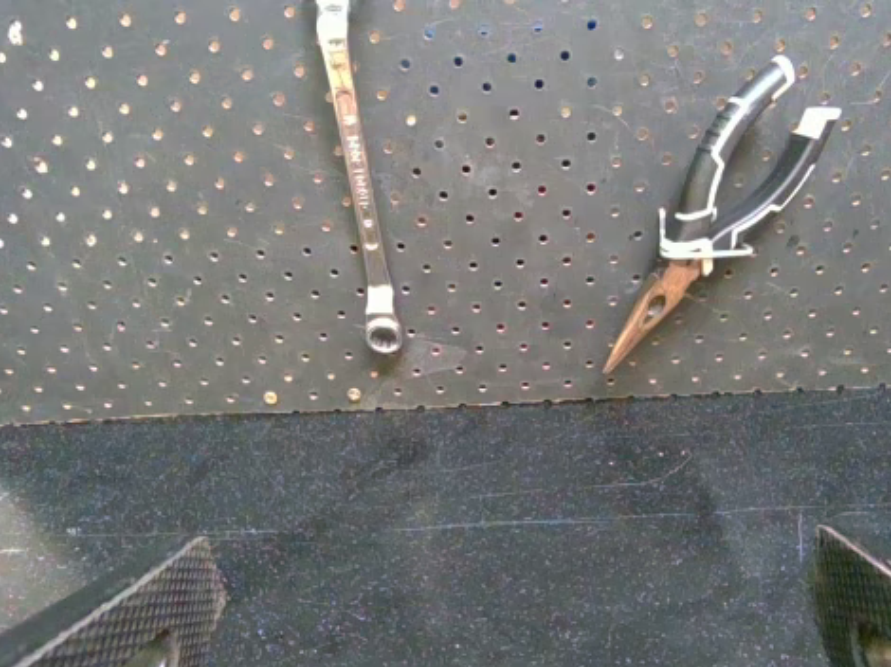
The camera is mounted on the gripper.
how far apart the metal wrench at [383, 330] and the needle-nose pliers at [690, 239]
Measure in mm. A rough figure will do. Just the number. 171
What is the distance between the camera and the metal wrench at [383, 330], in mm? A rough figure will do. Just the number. 346
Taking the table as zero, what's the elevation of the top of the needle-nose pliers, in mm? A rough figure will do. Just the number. 182
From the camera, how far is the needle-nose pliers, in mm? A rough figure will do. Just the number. 298
